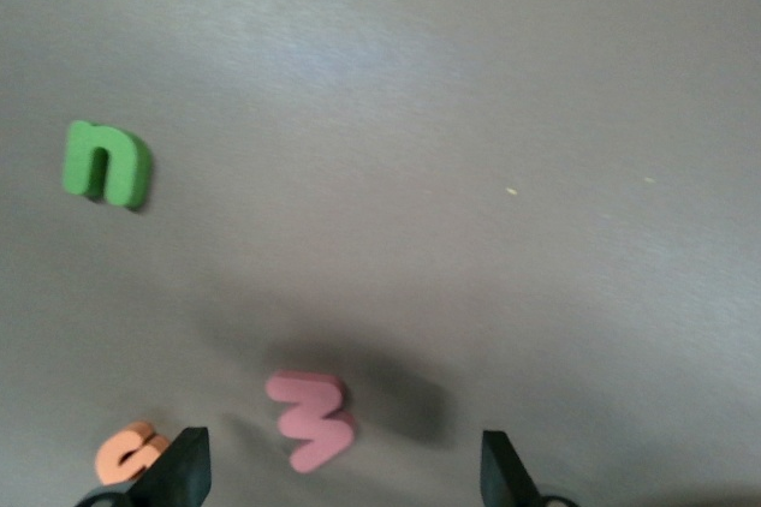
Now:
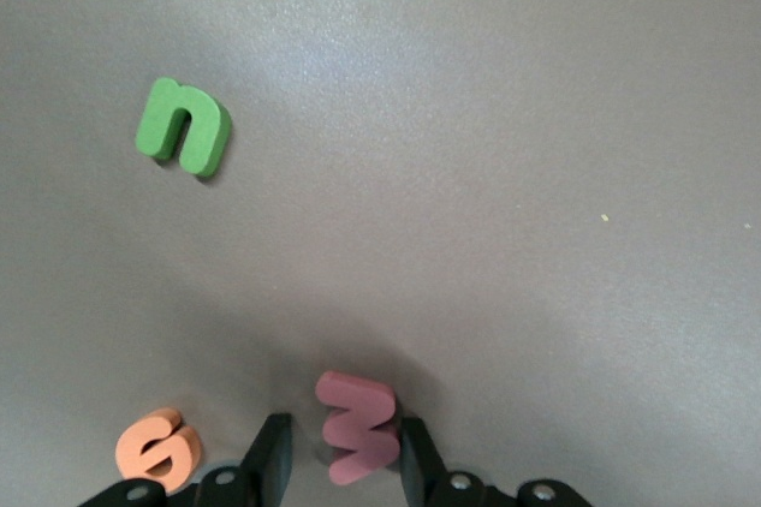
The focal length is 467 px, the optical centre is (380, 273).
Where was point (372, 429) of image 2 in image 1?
[323, 418]
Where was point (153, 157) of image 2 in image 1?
[83, 195]
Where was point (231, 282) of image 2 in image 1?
[176, 300]
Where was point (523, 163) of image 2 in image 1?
[427, 151]
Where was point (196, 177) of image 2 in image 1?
[126, 207]
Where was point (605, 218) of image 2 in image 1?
[513, 191]
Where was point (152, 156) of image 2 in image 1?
[81, 194]
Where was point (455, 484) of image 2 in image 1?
on the gripper
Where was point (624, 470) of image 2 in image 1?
[568, 426]
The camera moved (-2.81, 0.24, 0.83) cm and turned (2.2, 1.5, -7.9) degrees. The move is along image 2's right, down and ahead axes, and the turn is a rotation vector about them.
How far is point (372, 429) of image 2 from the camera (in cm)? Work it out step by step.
Match in image 1: (323, 418)
Lens distortion: small
Corrected for the turn = (323, 418) rotated by (-2.2, -1.5, 7.9) degrees = (289, 428)
Disparity in x = 289 - 372 = -83 px
Pixels from centre = 289 - 380 = -91 px
Depth = (focal length * move right - pixels from centre * move ahead) / disparity = (467 * (-2.81) - (-91) * 0.83) / (-83) = (-1312.27 - (-75.53)) / (-83) = -1236.74 / (-83) = 14.9 cm
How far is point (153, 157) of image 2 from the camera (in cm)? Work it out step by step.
Match in image 1: (83, 195)
Lens distortion: small
Corrected for the turn = (83, 195) rotated by (-2.2, -1.5, 7.9) degrees = (80, 171)
Disparity in x = 80 - 153 = -73 px
Pixels from centre = 80 - 380 = -300 px
Depth = (focal length * move right - pixels from centre * move ahead) / disparity = (467 * (-2.81) - (-300) * 0.83) / (-73) = (-1312.27 - (-249)) / (-73) = -1063.27 / (-73) = 14.6 cm
